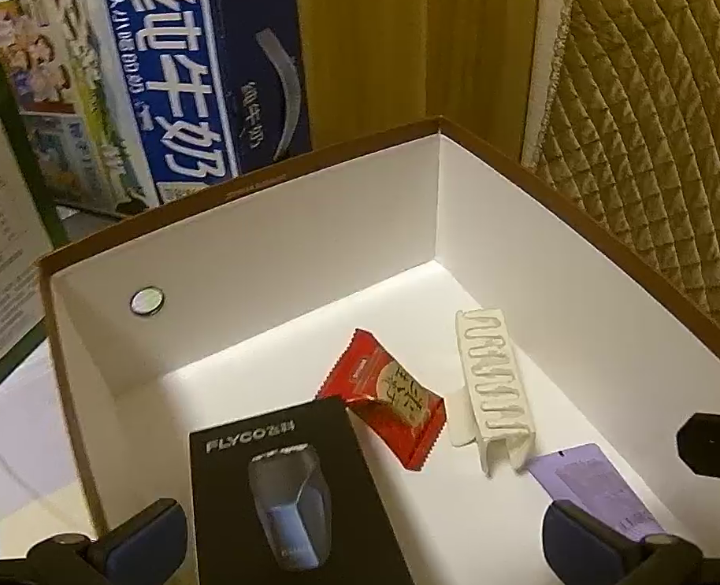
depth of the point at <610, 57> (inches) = 23
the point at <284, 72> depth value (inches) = 15
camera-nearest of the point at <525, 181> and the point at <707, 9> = point at <525, 181>
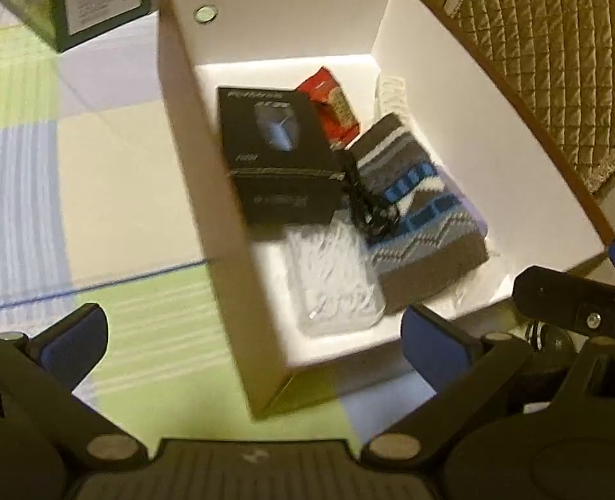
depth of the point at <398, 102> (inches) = 16
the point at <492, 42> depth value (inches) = 28
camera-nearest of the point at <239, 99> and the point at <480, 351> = point at <480, 351>
